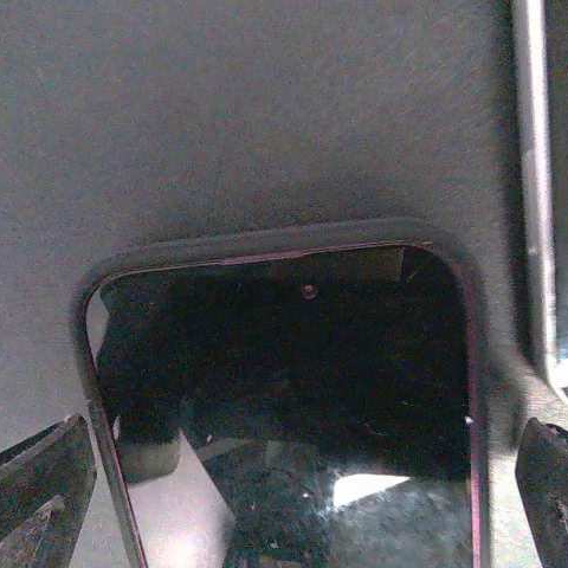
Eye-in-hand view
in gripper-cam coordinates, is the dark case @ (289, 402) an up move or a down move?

Up.

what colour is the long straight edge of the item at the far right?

Silver

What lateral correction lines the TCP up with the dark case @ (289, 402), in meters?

0.003 meters to the left.

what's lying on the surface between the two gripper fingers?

Phone

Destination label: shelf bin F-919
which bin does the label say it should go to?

It should go to bin F-919.

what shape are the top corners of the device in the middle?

Smoothly rounded

